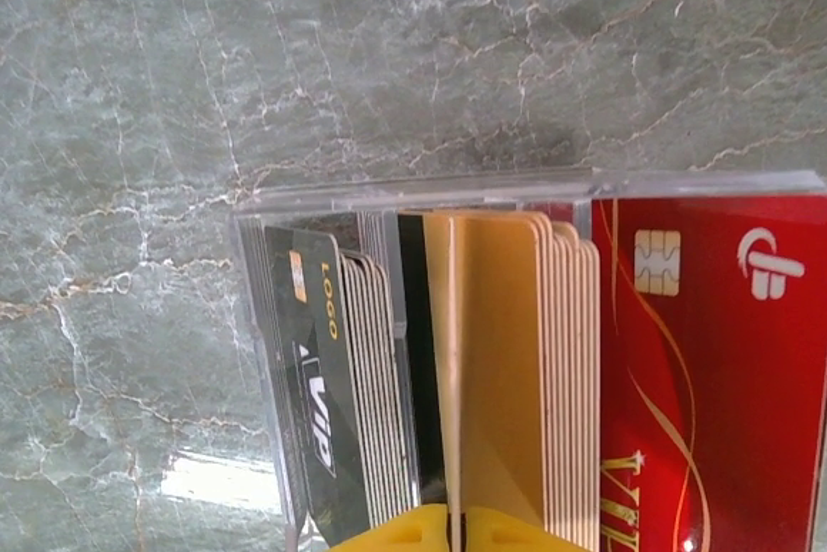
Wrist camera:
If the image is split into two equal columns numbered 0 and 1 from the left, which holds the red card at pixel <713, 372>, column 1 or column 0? Column 1.
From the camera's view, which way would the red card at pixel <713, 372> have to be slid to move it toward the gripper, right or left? Left.
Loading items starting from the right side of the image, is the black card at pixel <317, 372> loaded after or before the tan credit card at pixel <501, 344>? After.
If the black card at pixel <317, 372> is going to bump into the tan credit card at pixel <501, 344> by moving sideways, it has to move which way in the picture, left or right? Right.
